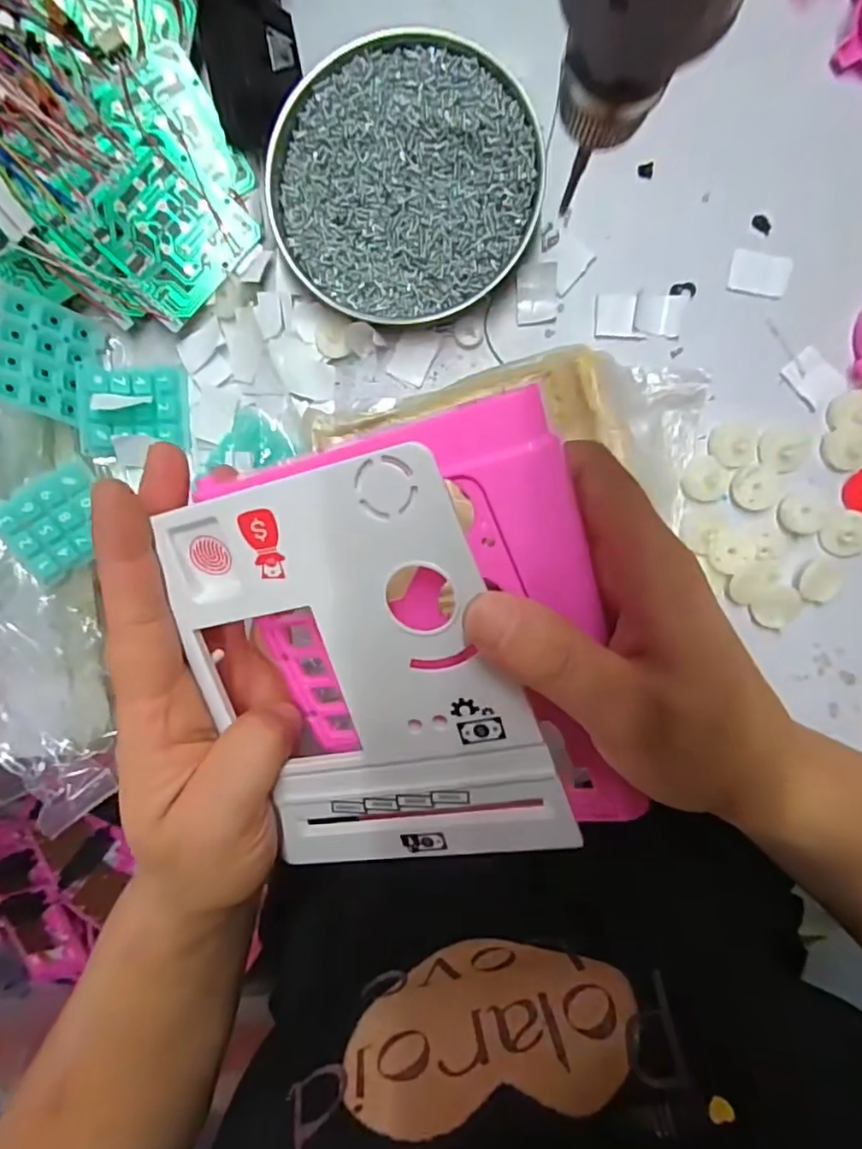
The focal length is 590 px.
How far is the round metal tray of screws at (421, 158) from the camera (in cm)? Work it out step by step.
Endpoints: (404, 27), (404, 326)
Real span ~ 15.1 cm
Apparent span = 326 - 27 = 299 px
Distance = focal length * real span / apparent span = 590 * 15.1 / 299 = 29.8 cm
